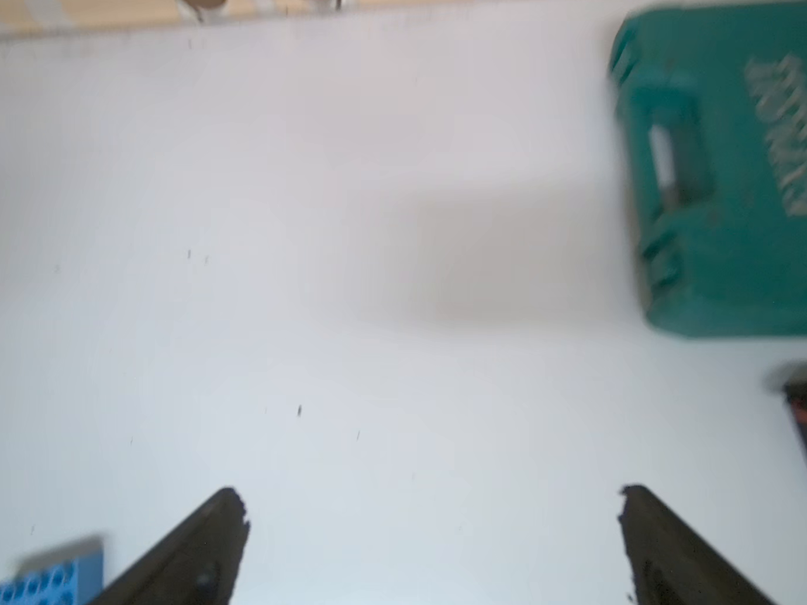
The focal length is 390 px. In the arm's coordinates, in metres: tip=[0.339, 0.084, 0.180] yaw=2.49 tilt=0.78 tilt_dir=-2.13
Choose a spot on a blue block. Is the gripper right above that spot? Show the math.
Blue block: pixel (33, 602)
Where the gripper would land: (447, 459)
Offset right in the image ≈ -0.260 m
Offset up in the image ≈ -0.079 m
Image right, in the arm's axes = (cos(yaw), sin(yaw)) = (cos(2.49), sin(2.49)) = (-0.795, 0.606)
Image up, in the arm's axes = (-sin(yaw), cos(yaw)) = (-0.606, -0.795)
Move = offset right * image right + offset up * image up = -0.260 * (-0.795, 0.606) + (-0.079) * (-0.606, -0.795) = (0.255, -0.095) m
Target = tip + move = (0.339, 0.084) + (0.255, -0.095) = (0.594, -0.011) m
Distance to move = sqrt(0.255^2 + (-0.095)^2) = 0.272 m
Lined up (within 0.02 m)? 0.272 >= 0.02, so no
